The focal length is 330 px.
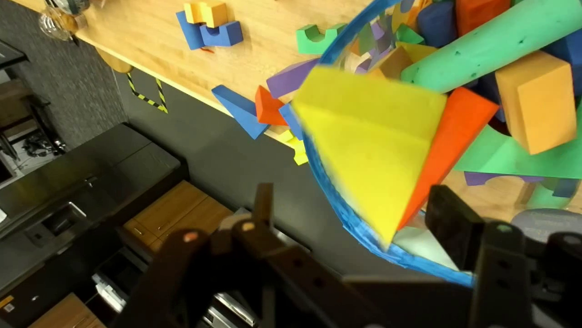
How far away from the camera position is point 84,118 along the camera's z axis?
4385 mm

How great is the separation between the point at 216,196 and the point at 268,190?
3144mm

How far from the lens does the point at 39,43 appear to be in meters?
3.989

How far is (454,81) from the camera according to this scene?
28.3cm

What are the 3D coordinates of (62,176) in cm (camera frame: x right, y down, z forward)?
(-205.1, 10.3, 299.6)

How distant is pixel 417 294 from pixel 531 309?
25 millimetres

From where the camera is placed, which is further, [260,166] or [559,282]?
[260,166]

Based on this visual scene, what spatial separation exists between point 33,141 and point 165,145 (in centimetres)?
346.6

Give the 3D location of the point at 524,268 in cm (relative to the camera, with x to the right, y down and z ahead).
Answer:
(6.3, 2.8, 9.1)

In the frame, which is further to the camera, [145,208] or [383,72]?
[145,208]

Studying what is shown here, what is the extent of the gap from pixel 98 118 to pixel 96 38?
355.6 centimetres

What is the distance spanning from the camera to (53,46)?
3774 mm

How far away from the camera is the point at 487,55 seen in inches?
10.18

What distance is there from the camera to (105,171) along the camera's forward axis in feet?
10.046

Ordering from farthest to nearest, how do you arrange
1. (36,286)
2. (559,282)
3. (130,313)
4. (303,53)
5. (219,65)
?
(36,286), (219,65), (303,53), (559,282), (130,313)

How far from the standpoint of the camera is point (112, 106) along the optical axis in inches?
142.23

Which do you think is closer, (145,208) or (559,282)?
(559,282)

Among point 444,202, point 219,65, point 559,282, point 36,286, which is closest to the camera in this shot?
point 559,282

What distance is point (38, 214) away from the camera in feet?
8.811

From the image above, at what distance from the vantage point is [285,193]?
2.493 meters

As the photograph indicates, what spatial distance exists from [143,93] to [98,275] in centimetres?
160.5

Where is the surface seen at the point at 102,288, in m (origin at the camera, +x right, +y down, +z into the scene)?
(-1.529, 0.999, 2.701)

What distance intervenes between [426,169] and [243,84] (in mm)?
493
